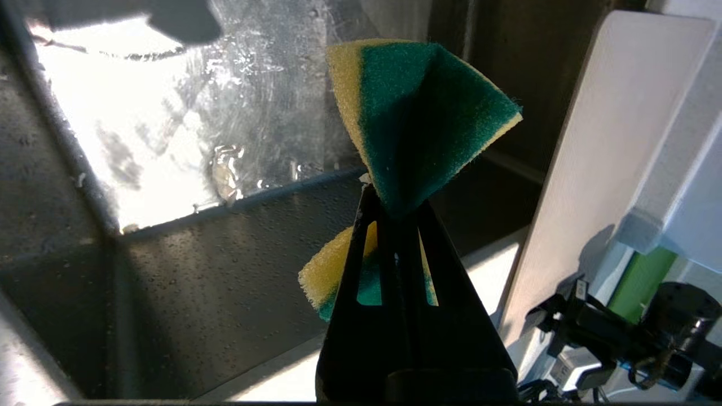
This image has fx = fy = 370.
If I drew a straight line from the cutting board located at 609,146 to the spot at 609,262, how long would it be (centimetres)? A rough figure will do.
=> It's about 31 cm.
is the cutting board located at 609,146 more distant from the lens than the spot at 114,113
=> yes
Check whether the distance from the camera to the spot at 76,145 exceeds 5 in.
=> yes
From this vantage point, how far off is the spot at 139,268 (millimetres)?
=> The camera is 340 mm from the spot at 139,268.
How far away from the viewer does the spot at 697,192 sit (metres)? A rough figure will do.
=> Depth: 0.49 m.
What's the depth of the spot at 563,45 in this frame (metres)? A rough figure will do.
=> 0.41 m.
